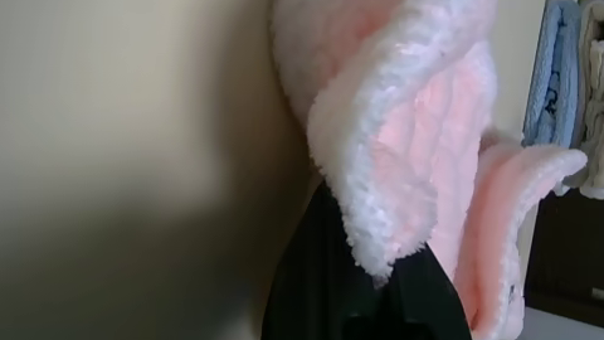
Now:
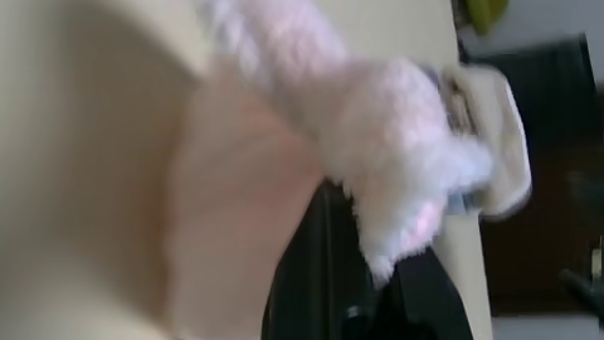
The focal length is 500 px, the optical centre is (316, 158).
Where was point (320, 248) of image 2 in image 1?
on the gripper
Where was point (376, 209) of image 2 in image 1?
moved
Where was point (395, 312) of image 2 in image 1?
on the gripper
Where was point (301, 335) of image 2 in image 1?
on the gripper
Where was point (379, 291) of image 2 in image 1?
on the gripper
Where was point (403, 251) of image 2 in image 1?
moved
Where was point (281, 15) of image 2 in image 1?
moved
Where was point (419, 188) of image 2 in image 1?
moved
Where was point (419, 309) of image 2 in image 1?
on the gripper
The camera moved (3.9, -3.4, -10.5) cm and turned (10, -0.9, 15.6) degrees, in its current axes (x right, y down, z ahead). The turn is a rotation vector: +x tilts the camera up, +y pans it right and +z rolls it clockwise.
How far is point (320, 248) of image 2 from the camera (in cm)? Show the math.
In image 1: it moves with the camera, so can't triangulate
Depth by eye ≈ 9.5 cm
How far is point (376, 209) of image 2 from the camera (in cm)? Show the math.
In image 1: it moved, so can't triangulate
Depth by eye ≈ 10.0 cm
